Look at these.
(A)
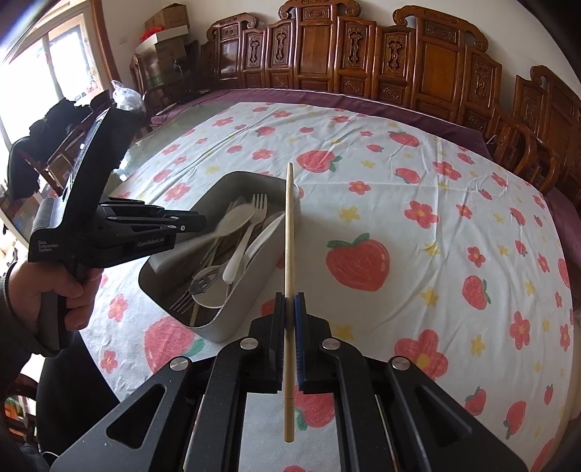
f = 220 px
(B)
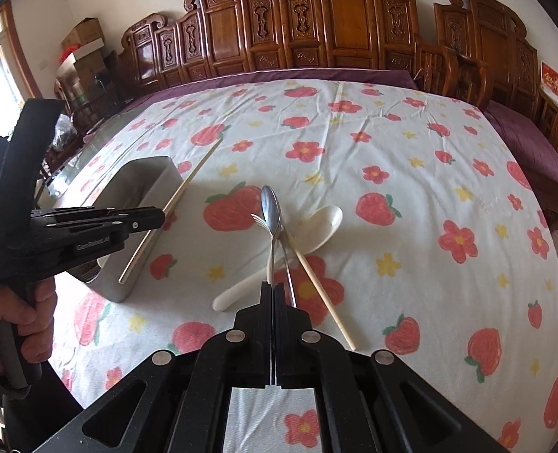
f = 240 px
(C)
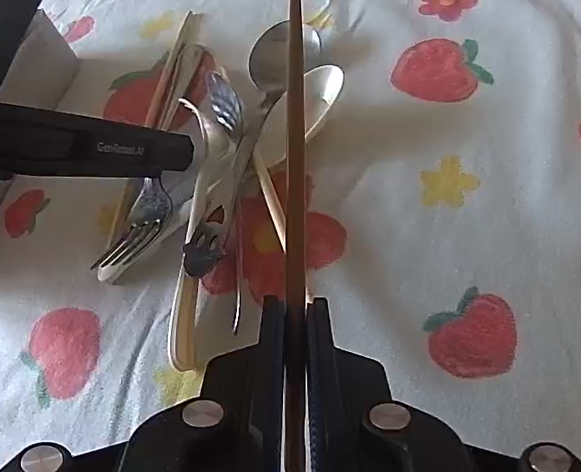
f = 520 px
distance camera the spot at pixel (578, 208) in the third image I'd estimate 7.6 inches.
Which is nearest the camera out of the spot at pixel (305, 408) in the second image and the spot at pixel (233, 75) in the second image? It looks like the spot at pixel (305, 408) in the second image is nearer.
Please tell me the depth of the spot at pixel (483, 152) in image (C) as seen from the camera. Approximately 8.7 inches.
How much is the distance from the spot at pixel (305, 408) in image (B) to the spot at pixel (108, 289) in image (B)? The distance is about 9.1 inches.
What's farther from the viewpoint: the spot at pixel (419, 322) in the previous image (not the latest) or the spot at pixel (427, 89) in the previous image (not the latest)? The spot at pixel (427, 89) in the previous image (not the latest), it's more distant.
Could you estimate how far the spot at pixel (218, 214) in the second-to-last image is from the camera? Close to 11.2 inches.
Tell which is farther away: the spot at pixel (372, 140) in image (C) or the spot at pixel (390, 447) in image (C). The more distant is the spot at pixel (372, 140) in image (C).
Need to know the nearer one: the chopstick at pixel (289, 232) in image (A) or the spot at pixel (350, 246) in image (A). The chopstick at pixel (289, 232) in image (A) is in front.
